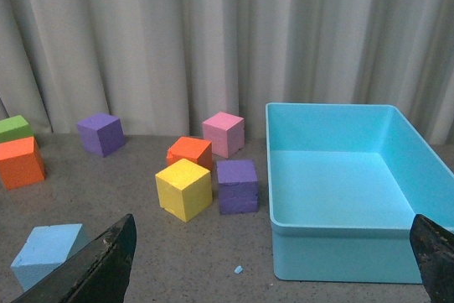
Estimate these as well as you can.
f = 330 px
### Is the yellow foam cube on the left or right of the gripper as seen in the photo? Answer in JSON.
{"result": "left"}

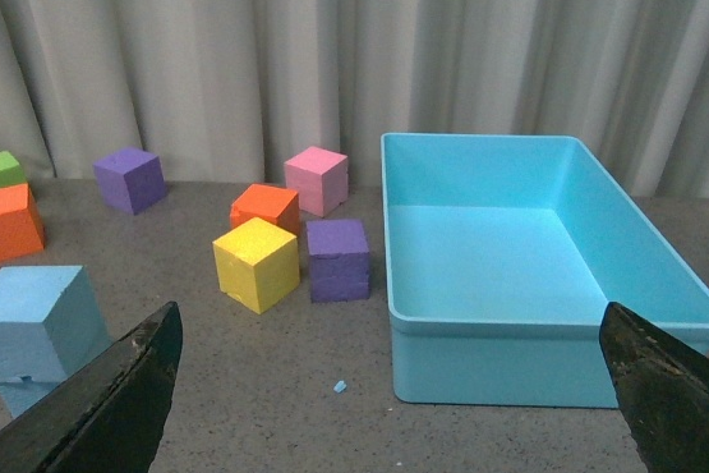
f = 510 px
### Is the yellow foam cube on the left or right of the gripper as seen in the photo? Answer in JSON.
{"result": "left"}

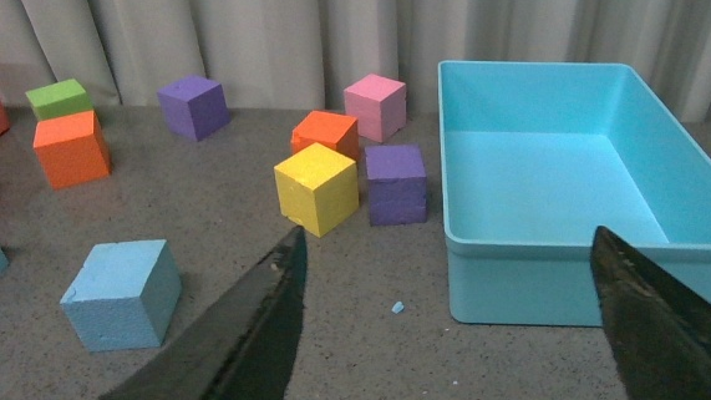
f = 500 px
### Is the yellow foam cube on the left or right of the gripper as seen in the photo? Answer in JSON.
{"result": "left"}

